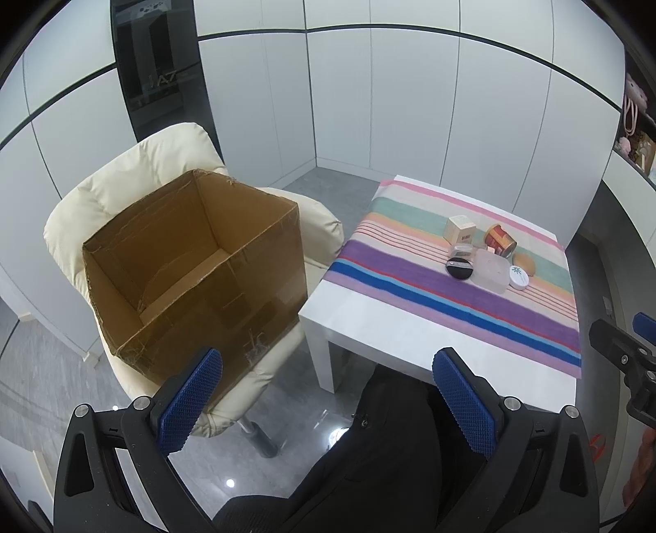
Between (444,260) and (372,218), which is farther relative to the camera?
(372,218)

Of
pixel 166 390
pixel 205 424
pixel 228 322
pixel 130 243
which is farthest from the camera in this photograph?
pixel 130 243

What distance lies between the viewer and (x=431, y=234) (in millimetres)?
519

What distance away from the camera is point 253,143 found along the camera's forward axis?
1185 mm

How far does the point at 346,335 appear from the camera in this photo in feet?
1.239

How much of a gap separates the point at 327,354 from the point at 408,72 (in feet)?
4.469

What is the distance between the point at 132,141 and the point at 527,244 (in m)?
1.347

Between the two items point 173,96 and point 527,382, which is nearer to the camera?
point 527,382

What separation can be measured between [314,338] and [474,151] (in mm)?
1269

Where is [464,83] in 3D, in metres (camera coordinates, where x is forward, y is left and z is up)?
(0.815, -0.675, 0.943)

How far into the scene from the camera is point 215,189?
41.2 cm

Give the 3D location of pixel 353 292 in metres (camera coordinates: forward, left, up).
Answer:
(0.428, -0.046, -0.026)

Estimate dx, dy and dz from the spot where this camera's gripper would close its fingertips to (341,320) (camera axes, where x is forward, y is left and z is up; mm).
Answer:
(265, -24, -33)

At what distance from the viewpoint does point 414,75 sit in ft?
3.054

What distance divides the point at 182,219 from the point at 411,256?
0.478 metres

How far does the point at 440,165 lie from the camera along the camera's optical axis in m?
1.231

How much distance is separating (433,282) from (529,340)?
22.3 cm

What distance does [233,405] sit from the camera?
35.5 cm

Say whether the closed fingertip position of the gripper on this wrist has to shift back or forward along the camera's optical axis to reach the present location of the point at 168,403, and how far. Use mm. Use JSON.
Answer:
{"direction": "back", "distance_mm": 68}

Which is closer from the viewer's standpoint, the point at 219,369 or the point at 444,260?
the point at 219,369

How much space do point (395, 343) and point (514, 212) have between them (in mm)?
1313

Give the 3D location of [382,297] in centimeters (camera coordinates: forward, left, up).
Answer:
(41.8, -9.4, -3.4)

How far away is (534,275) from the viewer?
427 millimetres

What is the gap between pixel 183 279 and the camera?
0.512 meters

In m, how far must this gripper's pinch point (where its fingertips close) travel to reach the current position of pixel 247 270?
0.174

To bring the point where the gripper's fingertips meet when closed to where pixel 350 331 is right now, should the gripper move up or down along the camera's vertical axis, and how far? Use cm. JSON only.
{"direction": "down", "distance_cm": 4.8}

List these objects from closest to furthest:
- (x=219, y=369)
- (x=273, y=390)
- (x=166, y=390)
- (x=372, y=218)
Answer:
(x=166, y=390) < (x=219, y=369) < (x=372, y=218) < (x=273, y=390)
